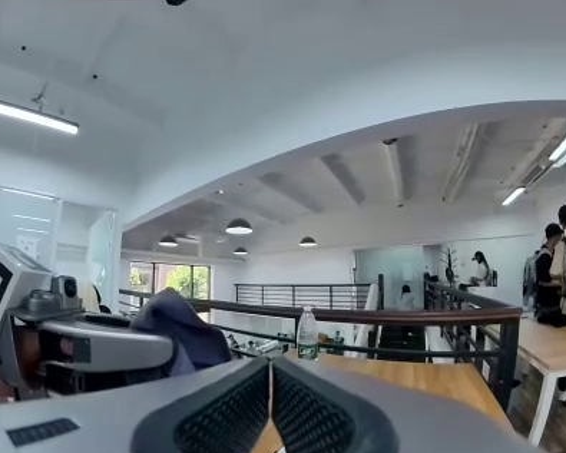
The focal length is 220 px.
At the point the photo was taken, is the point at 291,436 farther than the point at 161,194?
No

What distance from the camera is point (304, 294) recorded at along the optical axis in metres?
6.282

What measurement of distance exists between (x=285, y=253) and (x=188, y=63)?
5.482m

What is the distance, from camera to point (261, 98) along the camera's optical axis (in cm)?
195.3

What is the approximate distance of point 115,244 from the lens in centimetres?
294.0

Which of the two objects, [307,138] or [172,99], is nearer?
[307,138]

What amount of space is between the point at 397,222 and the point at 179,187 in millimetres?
5344

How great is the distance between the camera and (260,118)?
187.7cm

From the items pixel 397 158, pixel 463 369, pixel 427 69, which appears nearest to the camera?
pixel 463 369

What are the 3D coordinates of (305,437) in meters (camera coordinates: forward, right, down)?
(0.061, 0.010, 0.081)

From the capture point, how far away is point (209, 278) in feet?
20.508

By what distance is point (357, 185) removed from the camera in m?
5.140

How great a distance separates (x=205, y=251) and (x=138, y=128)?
12.948ft

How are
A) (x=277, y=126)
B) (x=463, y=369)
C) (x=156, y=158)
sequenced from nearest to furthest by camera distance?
1. (x=463, y=369)
2. (x=277, y=126)
3. (x=156, y=158)

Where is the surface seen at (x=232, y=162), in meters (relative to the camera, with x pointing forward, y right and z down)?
(1.907, -0.450, -0.583)

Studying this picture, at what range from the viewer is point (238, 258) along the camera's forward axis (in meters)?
6.741

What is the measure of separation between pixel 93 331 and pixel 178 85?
126.00 inches

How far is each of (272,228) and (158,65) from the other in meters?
5.257

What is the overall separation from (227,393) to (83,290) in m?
1.514

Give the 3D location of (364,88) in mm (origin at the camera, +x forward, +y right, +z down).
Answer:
(1390, 585, -1000)

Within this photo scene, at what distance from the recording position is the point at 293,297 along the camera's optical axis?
20.978ft

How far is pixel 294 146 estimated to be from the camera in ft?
5.167

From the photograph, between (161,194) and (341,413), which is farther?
(161,194)
